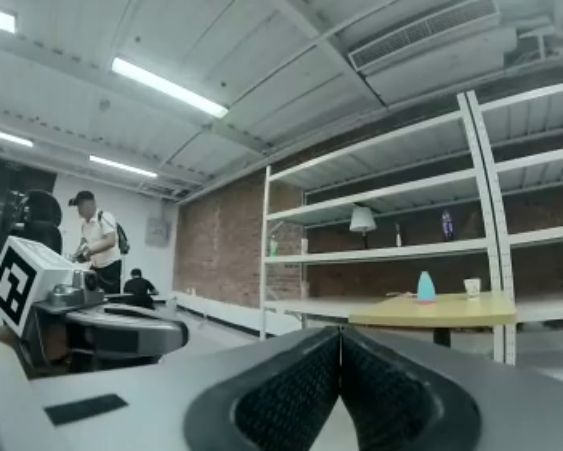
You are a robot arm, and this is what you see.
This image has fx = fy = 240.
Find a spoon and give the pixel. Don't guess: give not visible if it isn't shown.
not visible

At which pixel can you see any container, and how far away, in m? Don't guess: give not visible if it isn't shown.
427,288, 0.92m

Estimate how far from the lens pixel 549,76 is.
Depth: 1.04m.

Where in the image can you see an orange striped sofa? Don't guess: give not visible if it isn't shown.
not visible

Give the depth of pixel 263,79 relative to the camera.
Around 2.37m.

